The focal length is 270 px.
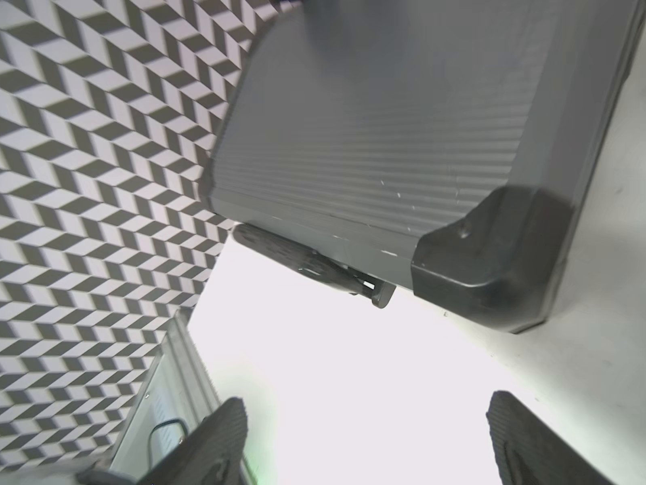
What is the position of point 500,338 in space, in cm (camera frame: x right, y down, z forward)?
(11.8, 5.9, 17.2)

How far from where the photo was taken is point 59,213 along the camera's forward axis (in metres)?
0.346

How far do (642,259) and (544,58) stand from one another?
0.401 feet

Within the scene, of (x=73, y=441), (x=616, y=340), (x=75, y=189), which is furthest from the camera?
(x=73, y=441)

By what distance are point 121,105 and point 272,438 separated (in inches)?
15.23

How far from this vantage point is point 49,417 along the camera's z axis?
1.439 ft

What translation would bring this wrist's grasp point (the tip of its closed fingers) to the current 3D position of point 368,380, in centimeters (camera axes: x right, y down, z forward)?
(2.8, 5.4, 12.9)

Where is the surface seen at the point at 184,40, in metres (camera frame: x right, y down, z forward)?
(-0.168, -0.231, 0.347)

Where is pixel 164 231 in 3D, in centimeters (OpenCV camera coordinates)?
(-23.4, -1.4, 41.7)

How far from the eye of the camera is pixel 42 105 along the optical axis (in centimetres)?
30.2

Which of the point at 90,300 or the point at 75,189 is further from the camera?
the point at 90,300

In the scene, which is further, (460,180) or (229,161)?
(229,161)

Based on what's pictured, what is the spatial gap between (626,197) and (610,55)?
10.0cm

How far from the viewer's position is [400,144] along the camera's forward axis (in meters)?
0.143

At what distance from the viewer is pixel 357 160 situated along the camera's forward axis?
0.160 meters

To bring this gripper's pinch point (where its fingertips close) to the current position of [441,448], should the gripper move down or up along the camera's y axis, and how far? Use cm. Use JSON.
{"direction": "down", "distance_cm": 7.6}

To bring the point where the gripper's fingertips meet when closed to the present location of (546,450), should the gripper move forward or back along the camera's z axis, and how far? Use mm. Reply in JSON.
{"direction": "back", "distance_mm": 30}

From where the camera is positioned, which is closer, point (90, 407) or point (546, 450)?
point (546, 450)

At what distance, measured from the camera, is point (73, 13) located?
0.955ft

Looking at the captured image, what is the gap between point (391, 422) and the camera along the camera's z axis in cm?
20.2

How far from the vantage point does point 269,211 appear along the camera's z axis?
0.202 metres

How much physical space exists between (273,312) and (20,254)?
1.017 feet

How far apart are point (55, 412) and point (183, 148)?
43.4cm

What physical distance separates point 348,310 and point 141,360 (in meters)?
0.420

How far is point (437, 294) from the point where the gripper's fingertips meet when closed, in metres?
0.055

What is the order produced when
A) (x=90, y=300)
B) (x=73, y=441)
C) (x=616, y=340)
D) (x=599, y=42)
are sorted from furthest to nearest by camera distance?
(x=73, y=441)
(x=90, y=300)
(x=616, y=340)
(x=599, y=42)

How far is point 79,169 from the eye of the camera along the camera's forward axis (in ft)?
1.116
